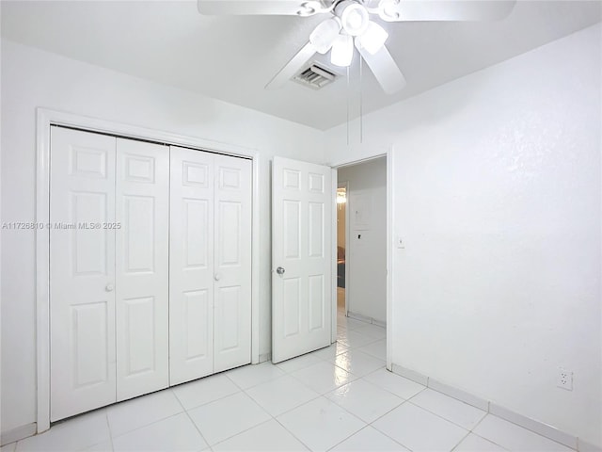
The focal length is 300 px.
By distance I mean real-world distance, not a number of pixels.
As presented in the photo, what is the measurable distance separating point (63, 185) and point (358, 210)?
3.51 metres

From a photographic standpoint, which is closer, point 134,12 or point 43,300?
point 134,12

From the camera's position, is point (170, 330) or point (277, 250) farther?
point (277, 250)

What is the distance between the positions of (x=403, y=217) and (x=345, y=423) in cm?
168

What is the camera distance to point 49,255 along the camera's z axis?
1.95 m

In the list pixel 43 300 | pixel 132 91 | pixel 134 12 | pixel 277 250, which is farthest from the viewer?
pixel 277 250

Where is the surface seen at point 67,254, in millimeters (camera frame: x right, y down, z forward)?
(-1592, 195, 2023)

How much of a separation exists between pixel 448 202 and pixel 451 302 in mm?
789

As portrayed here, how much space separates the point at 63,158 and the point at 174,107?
34.7 inches

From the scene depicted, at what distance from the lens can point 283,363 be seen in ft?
9.46

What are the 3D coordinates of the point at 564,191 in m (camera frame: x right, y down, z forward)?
(1.62, -0.21, 1.82)

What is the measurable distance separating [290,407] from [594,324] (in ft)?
6.50

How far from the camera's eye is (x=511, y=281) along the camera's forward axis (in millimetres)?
2041

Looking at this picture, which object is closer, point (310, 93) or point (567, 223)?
point (567, 223)

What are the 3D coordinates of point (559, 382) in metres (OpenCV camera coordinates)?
(1.59, 0.96, 1.83)

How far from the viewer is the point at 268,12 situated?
118 cm

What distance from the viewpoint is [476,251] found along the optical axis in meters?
2.21

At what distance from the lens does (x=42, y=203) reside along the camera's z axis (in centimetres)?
192

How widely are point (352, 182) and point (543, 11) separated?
10.1ft

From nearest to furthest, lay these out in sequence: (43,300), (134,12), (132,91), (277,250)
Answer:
(134,12)
(43,300)
(132,91)
(277,250)

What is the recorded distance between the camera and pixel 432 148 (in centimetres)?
247

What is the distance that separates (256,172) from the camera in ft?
9.50

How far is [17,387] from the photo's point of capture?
1841mm
